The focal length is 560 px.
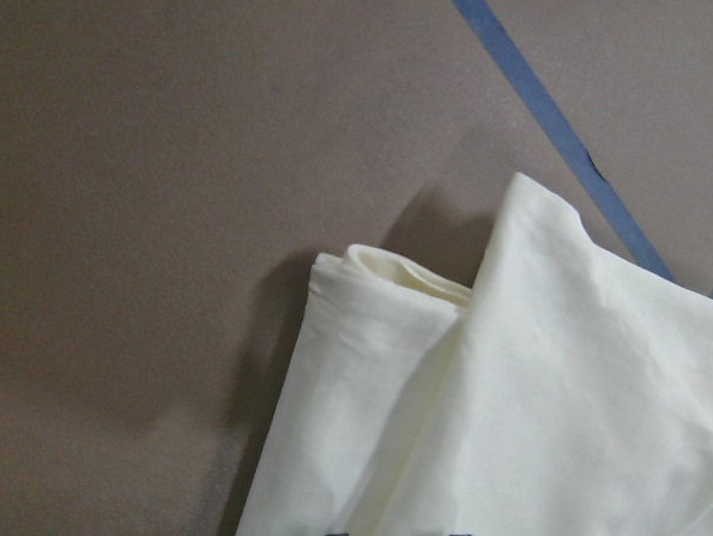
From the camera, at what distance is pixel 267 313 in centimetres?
16.4

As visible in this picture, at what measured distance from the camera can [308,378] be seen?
0.156 meters

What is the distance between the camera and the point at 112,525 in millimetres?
154

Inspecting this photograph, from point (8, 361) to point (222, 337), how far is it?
0.172ft

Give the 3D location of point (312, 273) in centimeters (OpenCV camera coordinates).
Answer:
(-1.2, 0.2, 15.7)

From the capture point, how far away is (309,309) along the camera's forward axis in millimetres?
157

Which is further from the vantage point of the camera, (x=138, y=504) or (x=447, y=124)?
(x=447, y=124)

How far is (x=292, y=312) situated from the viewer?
0.548ft

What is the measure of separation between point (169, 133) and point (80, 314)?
0.171ft

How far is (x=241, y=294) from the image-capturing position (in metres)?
0.160

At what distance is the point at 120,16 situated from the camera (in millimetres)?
138

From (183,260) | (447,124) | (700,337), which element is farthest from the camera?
(700,337)

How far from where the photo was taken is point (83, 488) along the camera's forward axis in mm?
150

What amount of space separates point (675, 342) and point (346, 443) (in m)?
0.145

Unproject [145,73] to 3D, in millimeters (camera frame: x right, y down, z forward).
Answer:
(-54, -49, 142)

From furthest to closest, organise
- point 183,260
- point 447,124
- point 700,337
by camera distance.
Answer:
point 700,337, point 447,124, point 183,260

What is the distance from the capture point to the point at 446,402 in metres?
0.164

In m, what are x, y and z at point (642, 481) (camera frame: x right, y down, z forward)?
(0.100, 0.074, 0.192)

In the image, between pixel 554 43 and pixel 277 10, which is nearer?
pixel 277 10

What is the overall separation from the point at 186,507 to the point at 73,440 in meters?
0.038

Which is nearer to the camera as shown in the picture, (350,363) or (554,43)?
(350,363)

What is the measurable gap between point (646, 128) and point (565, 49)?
1.95 inches

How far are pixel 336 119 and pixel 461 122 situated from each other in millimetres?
44
